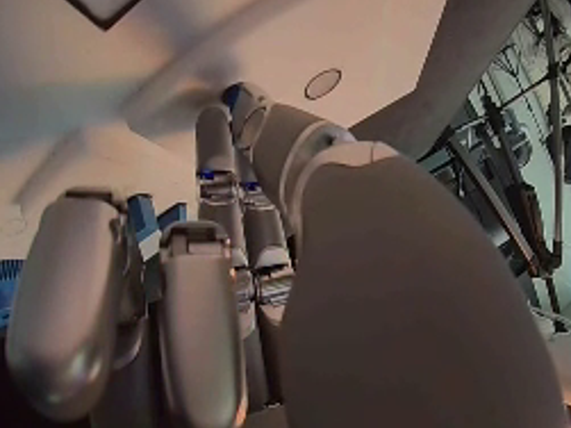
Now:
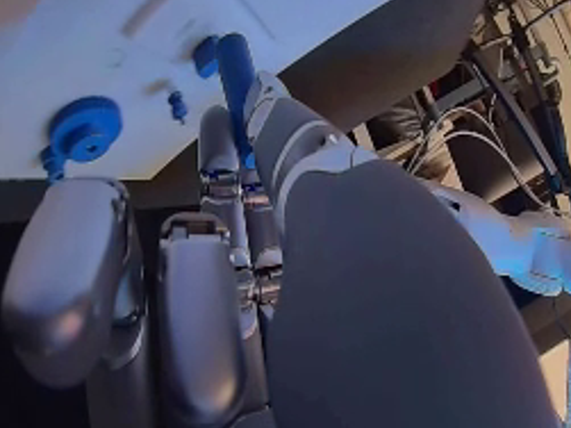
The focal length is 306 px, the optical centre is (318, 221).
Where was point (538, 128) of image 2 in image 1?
[513, 210]
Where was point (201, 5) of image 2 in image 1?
[117, 168]
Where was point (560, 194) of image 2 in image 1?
[538, 279]
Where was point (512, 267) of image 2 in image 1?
hidden
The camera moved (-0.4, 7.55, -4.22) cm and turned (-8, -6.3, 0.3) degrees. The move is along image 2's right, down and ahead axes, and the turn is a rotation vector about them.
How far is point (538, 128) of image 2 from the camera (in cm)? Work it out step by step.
Match in image 1: (513, 210)
Lens distortion: too large to triangulate
Estimated depth ≈ 66.8 cm
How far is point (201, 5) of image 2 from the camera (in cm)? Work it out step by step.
Match in image 1: (117, 168)
Lens distortion: too large to triangulate
Estimated depth ≈ 17.3 cm
